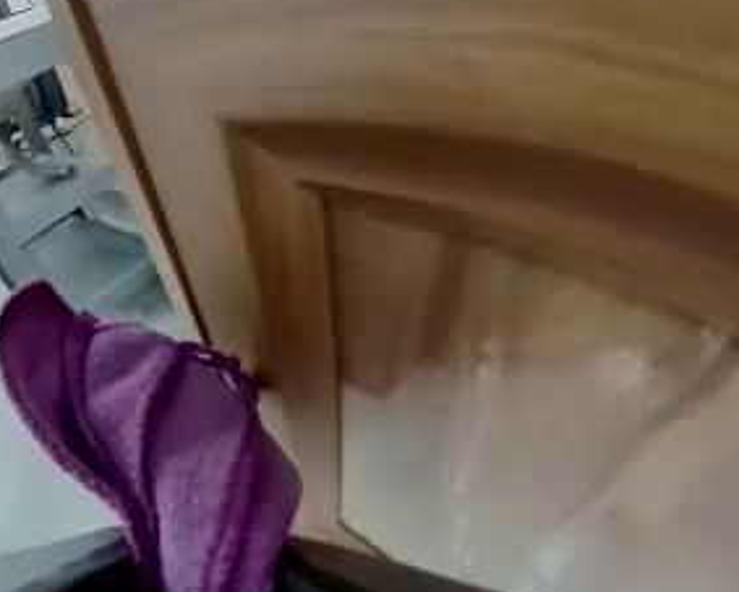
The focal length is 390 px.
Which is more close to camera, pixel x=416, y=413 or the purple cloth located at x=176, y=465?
the purple cloth located at x=176, y=465
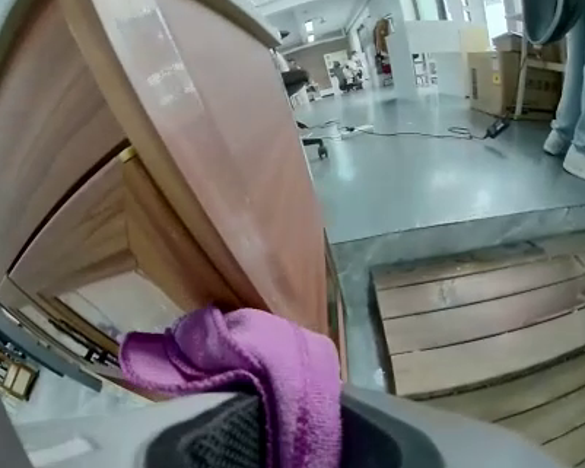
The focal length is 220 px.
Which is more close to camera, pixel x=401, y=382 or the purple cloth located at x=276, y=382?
the purple cloth located at x=276, y=382
